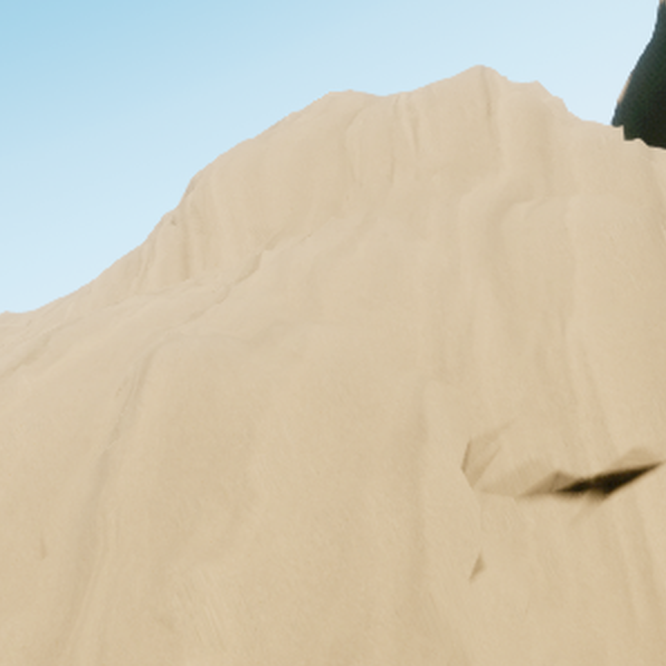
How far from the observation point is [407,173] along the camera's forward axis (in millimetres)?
13024

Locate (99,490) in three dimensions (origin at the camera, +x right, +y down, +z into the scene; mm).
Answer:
(-2617, 1745, 7882)

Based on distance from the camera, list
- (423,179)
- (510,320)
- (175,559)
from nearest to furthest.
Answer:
(175,559)
(510,320)
(423,179)

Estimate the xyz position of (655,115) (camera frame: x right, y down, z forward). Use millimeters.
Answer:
(7874, -5381, 17925)

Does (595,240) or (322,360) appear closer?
(322,360)

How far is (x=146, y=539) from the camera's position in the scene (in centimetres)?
740

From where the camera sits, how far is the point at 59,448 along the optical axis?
8832 millimetres

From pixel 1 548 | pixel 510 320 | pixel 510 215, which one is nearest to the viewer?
pixel 1 548

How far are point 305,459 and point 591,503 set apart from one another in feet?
13.7

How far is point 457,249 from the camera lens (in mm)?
11336

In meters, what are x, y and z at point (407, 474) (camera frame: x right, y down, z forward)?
(0.86, 1.66, 8.58)

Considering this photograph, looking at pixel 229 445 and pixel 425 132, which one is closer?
pixel 229 445

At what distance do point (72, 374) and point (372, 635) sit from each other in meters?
5.21

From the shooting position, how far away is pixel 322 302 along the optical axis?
10900 mm

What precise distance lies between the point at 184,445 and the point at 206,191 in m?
7.62

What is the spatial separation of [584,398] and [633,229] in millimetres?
3010

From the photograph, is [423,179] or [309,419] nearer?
[309,419]

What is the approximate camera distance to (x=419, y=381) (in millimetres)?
9602

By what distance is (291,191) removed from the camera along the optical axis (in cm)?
1369

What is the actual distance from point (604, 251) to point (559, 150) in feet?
8.64

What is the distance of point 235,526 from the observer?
7609 mm

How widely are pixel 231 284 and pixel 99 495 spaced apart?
4662mm

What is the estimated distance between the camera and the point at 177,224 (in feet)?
48.1
